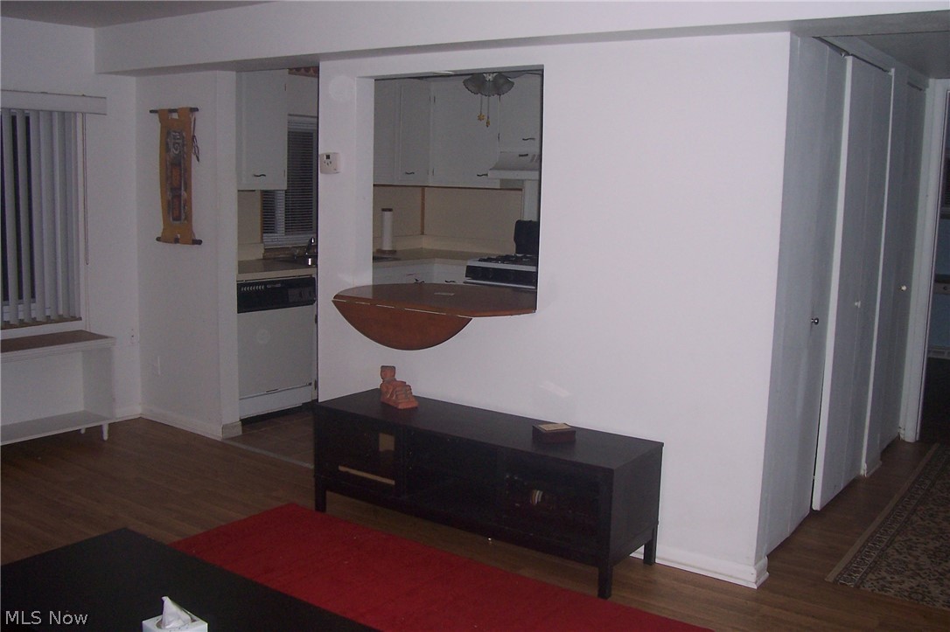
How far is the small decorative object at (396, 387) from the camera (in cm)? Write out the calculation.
Edges: (394, 366), (394, 407)
Real size: about 18.0 cm
Size in the image = 407 - 366 = 41 px
Focal length: about 900 px
Distance from the camera = focal length * real size / size in the image = 900 * 18.0 / 41 = 395.1 cm
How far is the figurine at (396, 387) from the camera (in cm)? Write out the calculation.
Edges: (395, 367), (395, 408)
Real size: about 17.9 cm
Size in the image = 408 - 367 = 41 px
Distance from the camera = focal length * real size / size in the image = 900 * 17.9 / 41 = 392.9 cm
